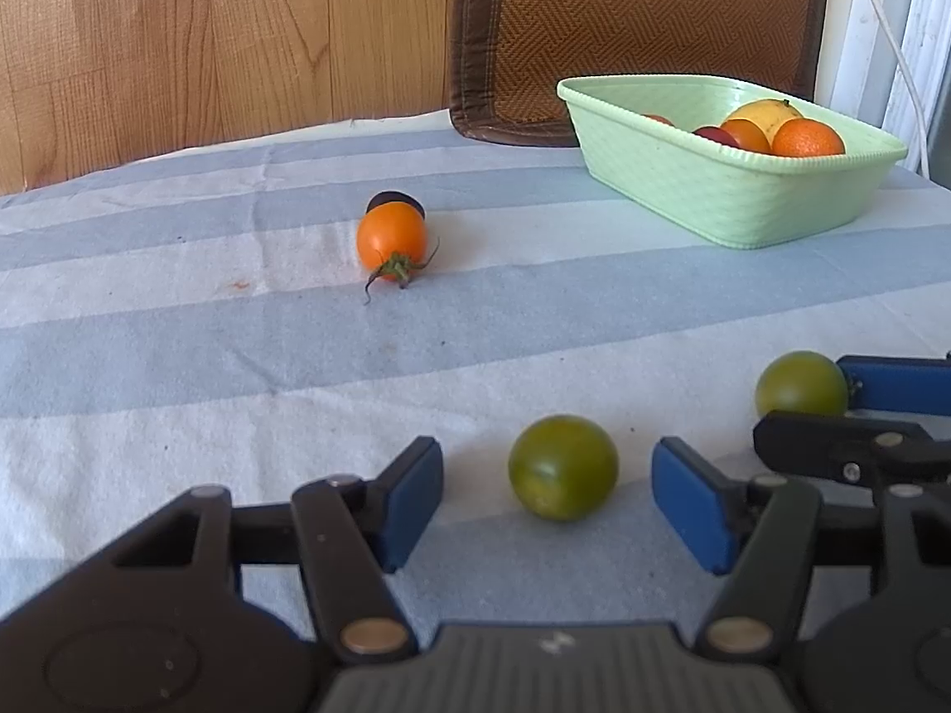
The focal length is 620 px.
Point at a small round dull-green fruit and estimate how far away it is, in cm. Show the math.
Location: (562, 461)
Endpoints: (508, 468), (617, 468)
Apparent size = 617 - 508 = 109 px
True size ≈ 2.7 cm
Depth = focal length × true size / apparent size = 620 × 2.7 / 109 = 15.4 cm
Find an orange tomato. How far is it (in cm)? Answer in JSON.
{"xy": [800, 136], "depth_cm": 28.4}
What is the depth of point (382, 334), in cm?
21.7
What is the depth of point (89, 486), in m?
0.14
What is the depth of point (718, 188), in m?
0.28
